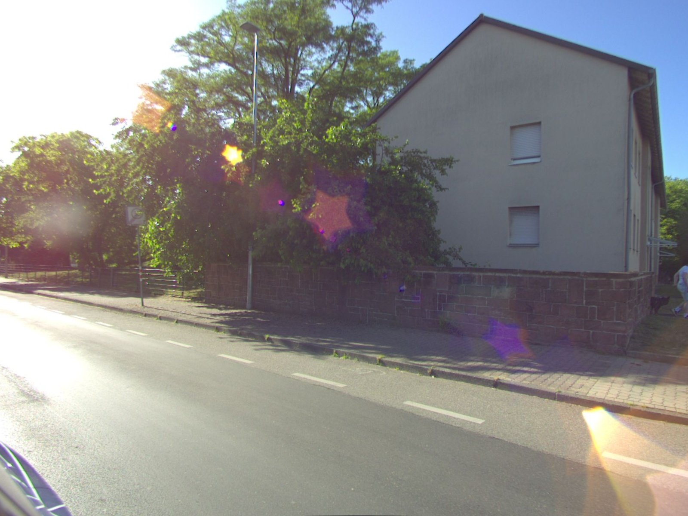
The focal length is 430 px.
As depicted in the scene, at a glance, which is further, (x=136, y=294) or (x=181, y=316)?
(x=136, y=294)

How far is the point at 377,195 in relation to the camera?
36.8ft

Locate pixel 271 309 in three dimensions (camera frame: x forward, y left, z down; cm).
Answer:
(1298, 215, 150)

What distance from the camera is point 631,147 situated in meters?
12.7

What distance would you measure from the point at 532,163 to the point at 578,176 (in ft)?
5.11

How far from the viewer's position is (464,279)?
870 centimetres

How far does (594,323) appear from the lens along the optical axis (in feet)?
23.1

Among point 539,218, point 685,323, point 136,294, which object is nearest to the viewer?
point 685,323

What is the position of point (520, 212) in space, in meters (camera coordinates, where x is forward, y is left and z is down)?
(14.72, -6.18, -1.55)

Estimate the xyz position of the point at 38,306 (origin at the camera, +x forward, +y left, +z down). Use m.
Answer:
(16.11, 11.12, 1.73)

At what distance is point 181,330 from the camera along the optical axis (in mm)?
10818

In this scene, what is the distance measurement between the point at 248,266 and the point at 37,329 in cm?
561

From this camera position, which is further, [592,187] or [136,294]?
[136,294]

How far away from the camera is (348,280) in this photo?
1088cm

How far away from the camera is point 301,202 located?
10478mm

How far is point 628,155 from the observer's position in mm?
12712

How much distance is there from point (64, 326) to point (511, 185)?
1395 centimetres

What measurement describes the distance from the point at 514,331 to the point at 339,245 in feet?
14.9

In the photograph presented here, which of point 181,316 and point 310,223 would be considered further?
point 181,316

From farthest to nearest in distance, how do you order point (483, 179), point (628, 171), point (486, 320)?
point (483, 179) → point (628, 171) → point (486, 320)

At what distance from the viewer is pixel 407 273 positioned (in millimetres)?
9625

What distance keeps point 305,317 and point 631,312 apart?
7.64 meters

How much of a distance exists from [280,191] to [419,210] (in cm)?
481
